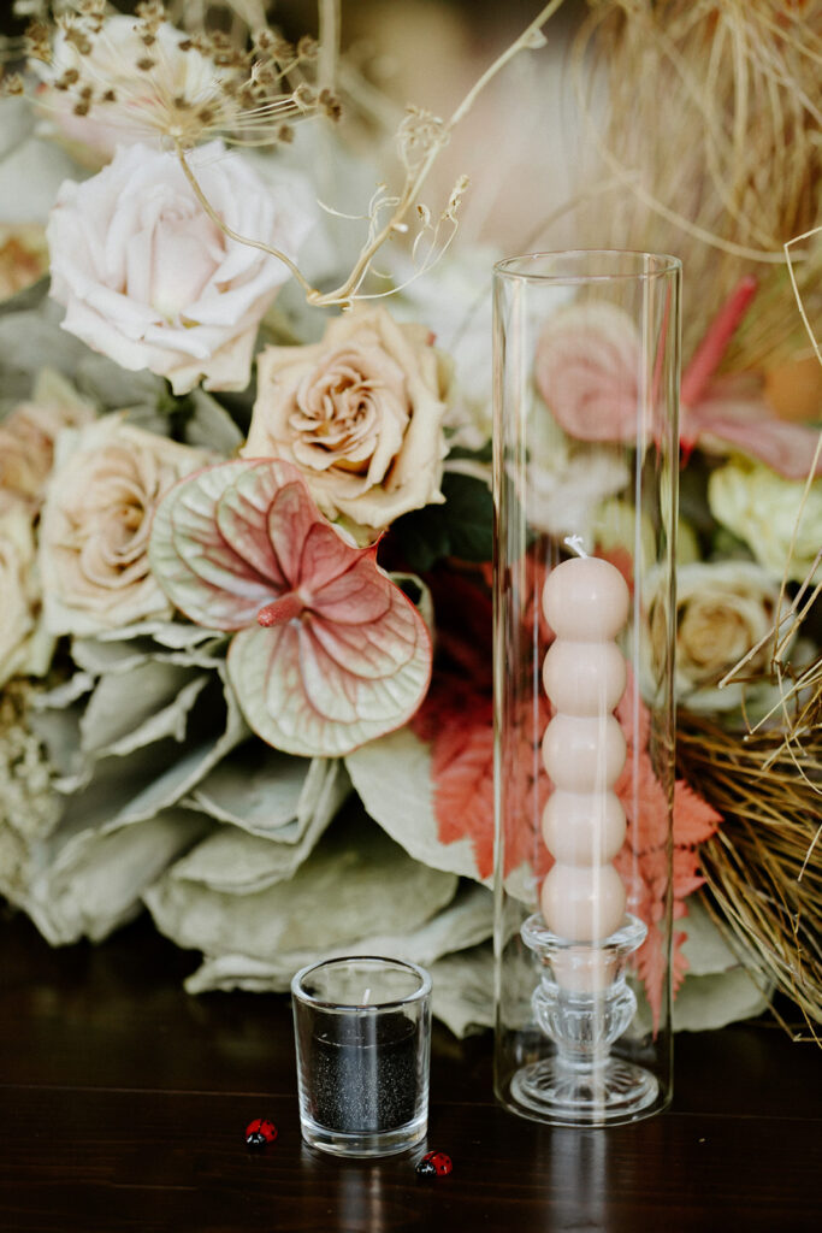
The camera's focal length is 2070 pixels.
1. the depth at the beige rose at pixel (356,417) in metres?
0.760 m
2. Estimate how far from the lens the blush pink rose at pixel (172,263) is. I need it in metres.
0.764 m
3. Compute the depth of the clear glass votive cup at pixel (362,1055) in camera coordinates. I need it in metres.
0.660 m
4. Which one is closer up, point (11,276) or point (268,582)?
point (268,582)
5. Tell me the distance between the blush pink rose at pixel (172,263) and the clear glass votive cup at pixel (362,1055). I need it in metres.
0.298 m
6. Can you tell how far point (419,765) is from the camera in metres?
0.777 m
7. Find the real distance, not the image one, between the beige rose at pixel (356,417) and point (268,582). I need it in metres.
0.068 m
